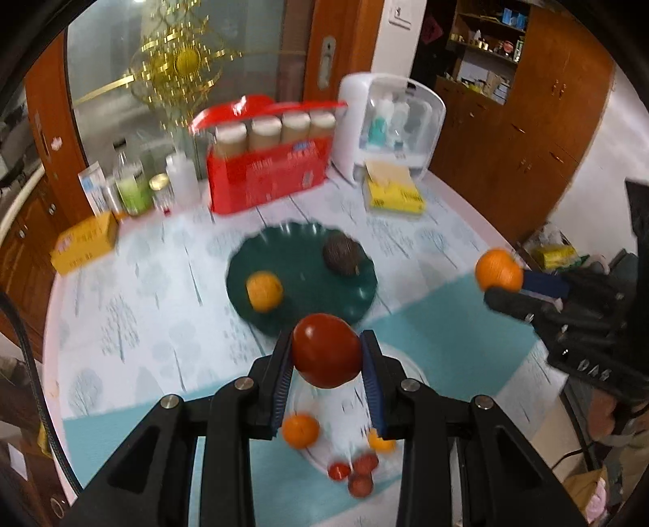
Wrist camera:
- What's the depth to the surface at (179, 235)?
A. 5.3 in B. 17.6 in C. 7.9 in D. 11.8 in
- B
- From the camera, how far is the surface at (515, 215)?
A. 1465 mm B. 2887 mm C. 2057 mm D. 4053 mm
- A
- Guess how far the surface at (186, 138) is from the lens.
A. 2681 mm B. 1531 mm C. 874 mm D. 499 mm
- D
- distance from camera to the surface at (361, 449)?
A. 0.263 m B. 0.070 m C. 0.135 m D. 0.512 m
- A
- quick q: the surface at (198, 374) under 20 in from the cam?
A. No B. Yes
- B
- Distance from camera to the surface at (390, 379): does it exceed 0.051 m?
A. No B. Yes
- B
